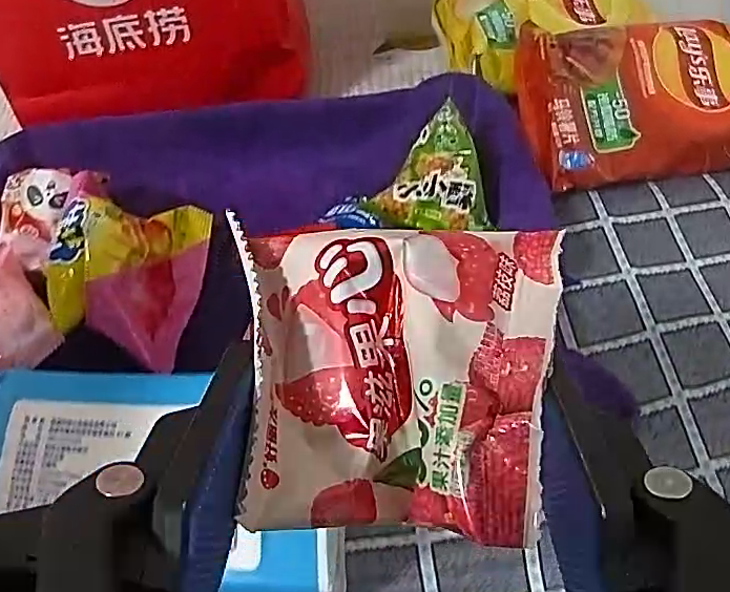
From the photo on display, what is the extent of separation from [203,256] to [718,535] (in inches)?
12.17

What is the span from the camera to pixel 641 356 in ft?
0.979

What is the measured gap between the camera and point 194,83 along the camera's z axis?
411 mm

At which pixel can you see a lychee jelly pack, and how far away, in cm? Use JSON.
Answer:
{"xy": [403, 383], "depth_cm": 11.0}

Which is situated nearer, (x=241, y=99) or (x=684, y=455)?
(x=684, y=455)

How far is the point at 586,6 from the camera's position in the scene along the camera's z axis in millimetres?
416

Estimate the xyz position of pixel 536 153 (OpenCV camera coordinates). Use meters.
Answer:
(0.100, -0.082, 0.362)

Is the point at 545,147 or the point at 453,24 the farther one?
the point at 453,24

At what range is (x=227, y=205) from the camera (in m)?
0.387

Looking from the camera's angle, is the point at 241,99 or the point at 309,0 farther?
the point at 309,0

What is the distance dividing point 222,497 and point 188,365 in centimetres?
23.7

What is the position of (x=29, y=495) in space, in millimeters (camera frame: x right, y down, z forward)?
(-131, 83, 224)

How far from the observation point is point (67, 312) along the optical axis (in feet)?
0.991

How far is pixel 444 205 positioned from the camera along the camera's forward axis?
316mm

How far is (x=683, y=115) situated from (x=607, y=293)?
0.127m

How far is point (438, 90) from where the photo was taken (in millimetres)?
389

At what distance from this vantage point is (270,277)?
0.383 feet

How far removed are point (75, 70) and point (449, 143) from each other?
269 millimetres
